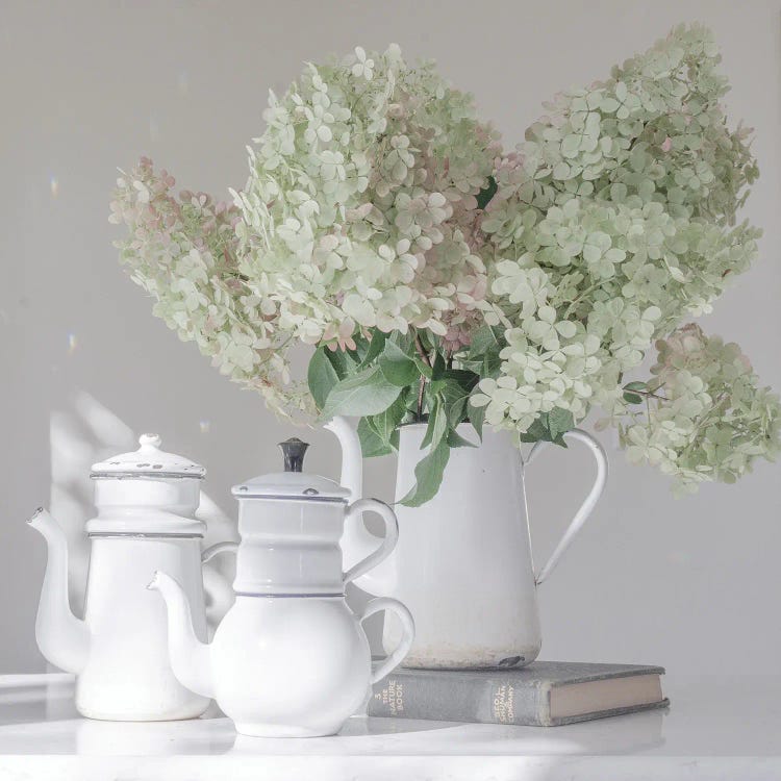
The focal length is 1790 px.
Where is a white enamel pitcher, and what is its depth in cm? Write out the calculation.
Location: (121, 593)
Edges: (108, 720), (148, 434)
Apparent size = sqrt((148 - 108)^2 + (720 - 434)^2) = 289 px
Real size ≈ 22.8 cm
Depth = focal length * real size / apparent size = 1790 * 22.8 / 289 = 141.2 cm
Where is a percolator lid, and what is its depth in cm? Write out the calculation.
Location: (292, 480)
Edges: (234, 485), (349, 492)
Apparent size = sqrt((349 - 234)^2 + (492 - 485)^2) = 115 px
Real size ≈ 8.5 cm
Depth = focal length * real size / apparent size = 1790 * 8.5 / 115 = 132.3 cm
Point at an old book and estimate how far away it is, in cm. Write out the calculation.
Location: (520, 693)
Edges: (370, 699), (659, 688)
Apparent size = sqrt((659 - 370)^2 + (699 - 688)^2) = 289 px
Real size ≈ 22.4 cm
Depth = focal length * real size / apparent size = 1790 * 22.4 / 289 = 138.7 cm
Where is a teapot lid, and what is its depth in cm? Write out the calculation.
Location: (148, 462)
Edges: (93, 464), (199, 463)
Apparent size = sqrt((199 - 93)^2 + (464 - 463)^2) = 106 px
Real size ≈ 8.5 cm
Depth = focal length * real size / apparent size = 1790 * 8.5 / 106 = 143.5 cm
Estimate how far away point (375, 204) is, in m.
1.291
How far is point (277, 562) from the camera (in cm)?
131.3
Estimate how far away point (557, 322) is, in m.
1.300
